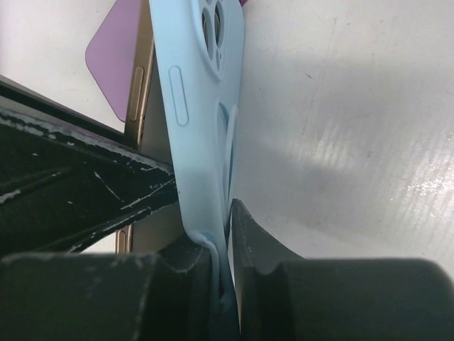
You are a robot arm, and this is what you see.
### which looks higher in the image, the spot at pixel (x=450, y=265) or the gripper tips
the gripper tips

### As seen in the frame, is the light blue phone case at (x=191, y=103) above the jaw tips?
yes

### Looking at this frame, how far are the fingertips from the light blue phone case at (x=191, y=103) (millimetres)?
80 mm

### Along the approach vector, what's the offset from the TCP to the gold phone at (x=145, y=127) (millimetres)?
8 mm

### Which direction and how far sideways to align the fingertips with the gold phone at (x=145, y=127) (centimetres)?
3 cm left

